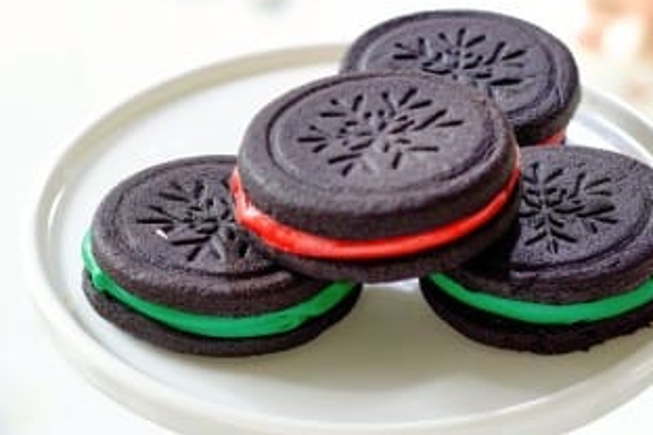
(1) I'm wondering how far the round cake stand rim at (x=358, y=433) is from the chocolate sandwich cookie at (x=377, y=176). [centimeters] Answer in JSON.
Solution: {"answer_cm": 5.7}
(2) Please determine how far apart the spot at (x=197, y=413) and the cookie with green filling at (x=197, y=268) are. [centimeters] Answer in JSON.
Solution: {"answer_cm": 3.5}
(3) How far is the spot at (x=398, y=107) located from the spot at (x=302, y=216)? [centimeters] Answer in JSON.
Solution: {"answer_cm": 4.4}
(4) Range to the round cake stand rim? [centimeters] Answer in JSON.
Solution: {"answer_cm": 61.2}
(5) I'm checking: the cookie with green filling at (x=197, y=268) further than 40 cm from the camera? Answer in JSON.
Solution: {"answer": true}
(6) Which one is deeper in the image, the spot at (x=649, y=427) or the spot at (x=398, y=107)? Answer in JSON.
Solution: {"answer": "spot at (x=649, y=427)"}
